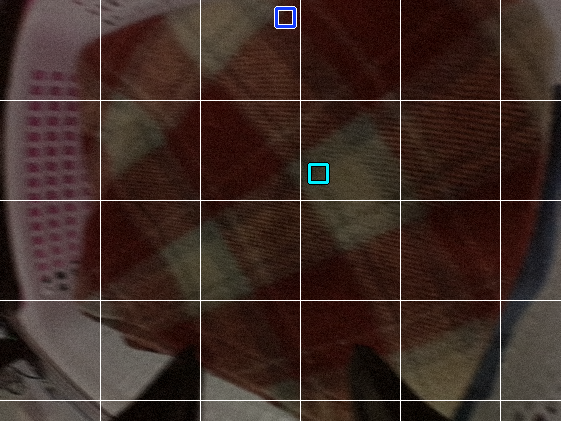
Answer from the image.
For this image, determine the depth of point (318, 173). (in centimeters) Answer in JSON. {"value_cm": 11.7}
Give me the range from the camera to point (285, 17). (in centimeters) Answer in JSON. {"value_cm": 9.6}
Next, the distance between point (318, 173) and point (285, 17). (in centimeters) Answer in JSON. {"value_cm": 6.2}
